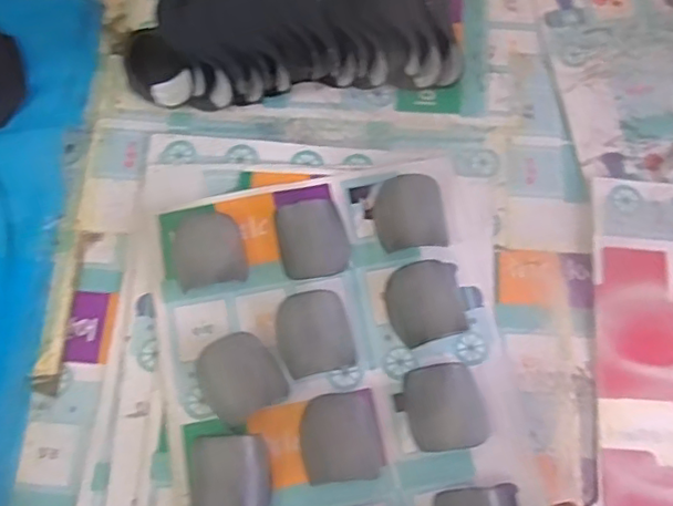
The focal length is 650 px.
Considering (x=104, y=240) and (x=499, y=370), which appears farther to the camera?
(x=104, y=240)

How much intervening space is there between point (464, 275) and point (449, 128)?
20.7 centimetres

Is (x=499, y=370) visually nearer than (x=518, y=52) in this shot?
Yes

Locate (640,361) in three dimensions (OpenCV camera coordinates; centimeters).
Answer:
(35.3, 12.7, 73.5)

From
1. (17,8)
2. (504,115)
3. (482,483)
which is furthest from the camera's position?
(17,8)

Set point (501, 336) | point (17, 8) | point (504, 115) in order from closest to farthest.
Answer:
point (501, 336)
point (504, 115)
point (17, 8)

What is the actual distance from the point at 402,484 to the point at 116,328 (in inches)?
15.00

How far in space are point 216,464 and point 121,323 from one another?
21.4 cm

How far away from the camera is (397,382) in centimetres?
73.6

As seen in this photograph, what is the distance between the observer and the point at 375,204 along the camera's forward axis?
801mm

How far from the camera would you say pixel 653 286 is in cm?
76.6

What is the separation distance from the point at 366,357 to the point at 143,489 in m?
0.286

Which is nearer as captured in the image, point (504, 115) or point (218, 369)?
point (218, 369)

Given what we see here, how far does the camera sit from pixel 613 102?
88.5 centimetres

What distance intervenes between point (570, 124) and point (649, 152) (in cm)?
10.7

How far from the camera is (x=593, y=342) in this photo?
0.748m

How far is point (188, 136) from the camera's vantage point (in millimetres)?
865

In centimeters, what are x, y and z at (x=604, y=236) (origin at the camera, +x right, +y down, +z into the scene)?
(33.2, -1.9, 79.0)

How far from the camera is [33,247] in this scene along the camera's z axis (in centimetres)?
81.2

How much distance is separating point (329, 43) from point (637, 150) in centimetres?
42.4

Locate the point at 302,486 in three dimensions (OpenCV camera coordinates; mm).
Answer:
(-36, 252, 685)

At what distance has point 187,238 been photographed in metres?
0.772

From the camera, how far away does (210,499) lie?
2.194ft
